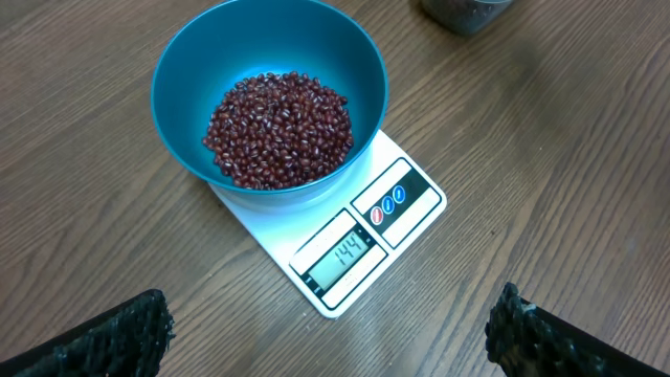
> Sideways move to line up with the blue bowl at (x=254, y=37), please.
Looks like 2.8 inches to the left.
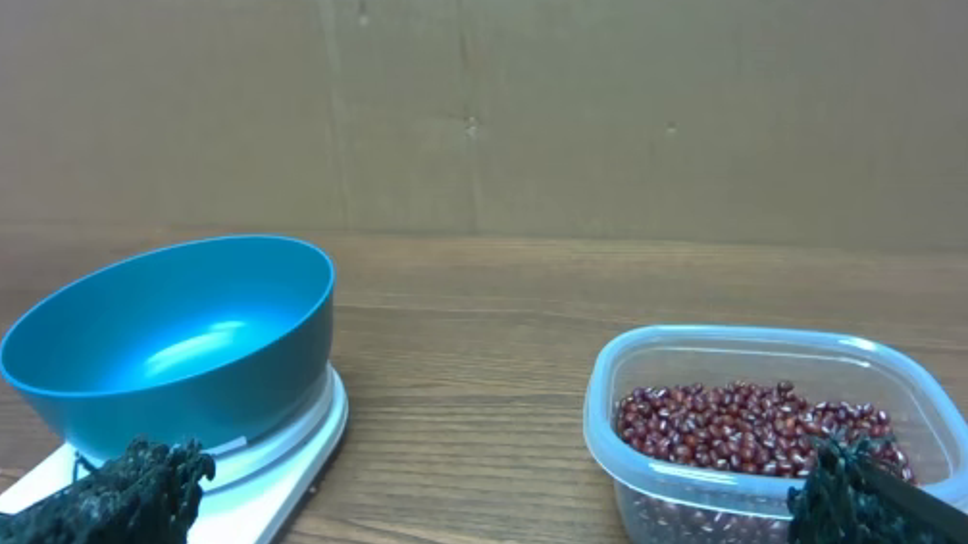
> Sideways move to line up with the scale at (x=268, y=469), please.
Looks like 4.9 inches to the left.
